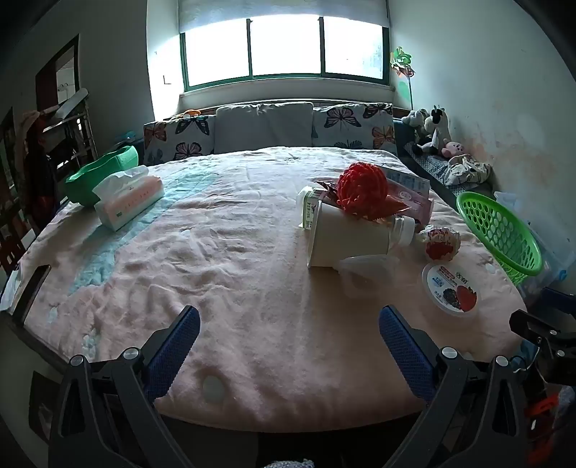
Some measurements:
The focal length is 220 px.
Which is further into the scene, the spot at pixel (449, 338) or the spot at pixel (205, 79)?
spot at pixel (205, 79)
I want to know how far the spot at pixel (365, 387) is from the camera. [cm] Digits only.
14.8
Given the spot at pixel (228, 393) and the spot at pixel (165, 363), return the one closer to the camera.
spot at pixel (165, 363)
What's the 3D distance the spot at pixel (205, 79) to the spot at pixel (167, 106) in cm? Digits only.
55.7
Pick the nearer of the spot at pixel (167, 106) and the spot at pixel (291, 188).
spot at pixel (291, 188)
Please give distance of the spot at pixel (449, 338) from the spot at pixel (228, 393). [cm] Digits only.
21.9
